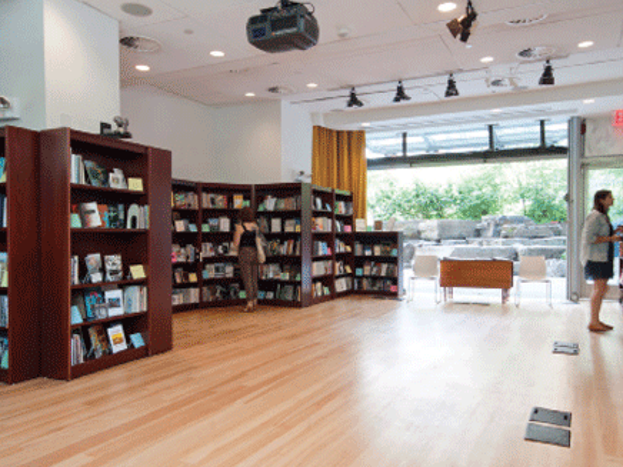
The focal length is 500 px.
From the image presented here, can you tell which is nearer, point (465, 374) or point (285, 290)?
point (465, 374)

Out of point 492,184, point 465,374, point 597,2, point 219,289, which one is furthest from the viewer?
point 492,184

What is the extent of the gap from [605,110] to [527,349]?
5764 mm

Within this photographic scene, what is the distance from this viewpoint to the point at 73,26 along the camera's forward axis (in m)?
5.04

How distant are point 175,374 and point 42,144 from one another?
2346 millimetres

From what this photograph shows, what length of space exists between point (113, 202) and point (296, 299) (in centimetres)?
413

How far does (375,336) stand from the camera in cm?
596

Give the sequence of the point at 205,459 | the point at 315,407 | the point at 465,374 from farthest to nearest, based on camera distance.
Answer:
1. the point at 465,374
2. the point at 315,407
3. the point at 205,459

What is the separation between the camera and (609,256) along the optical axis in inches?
235

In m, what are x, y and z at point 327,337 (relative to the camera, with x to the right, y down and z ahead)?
(0.20, 1.25, 5.91)

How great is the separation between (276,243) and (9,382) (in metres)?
5.09

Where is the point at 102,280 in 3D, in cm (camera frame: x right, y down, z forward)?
(-191, 43, 454)

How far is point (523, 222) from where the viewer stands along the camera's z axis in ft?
32.9

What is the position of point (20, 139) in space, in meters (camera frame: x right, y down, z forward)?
(-2.49, -0.81, 4.29)

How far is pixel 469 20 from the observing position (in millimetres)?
4871

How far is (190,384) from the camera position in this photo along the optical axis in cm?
406

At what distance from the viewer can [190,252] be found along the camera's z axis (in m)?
8.08

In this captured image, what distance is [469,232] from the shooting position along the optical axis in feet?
34.3

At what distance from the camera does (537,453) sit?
2732 millimetres

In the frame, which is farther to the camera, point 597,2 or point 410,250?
point 410,250

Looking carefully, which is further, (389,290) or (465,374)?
(389,290)

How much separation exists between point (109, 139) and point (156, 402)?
8.03 ft

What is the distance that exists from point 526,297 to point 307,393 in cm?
694
